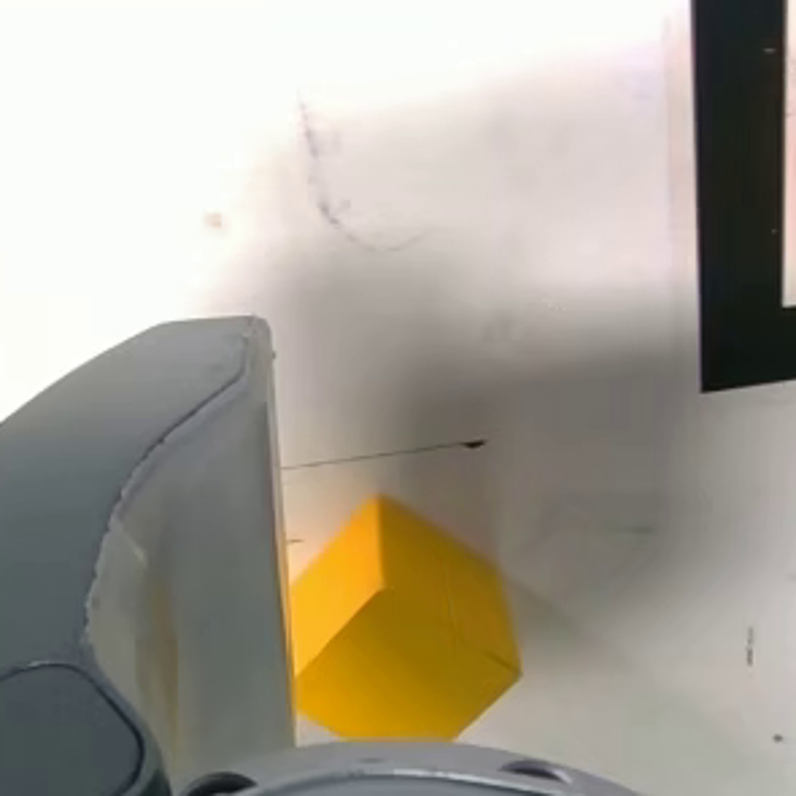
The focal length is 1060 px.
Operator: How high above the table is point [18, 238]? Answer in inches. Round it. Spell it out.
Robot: Zero inches
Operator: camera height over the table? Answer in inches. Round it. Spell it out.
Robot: Nine inches
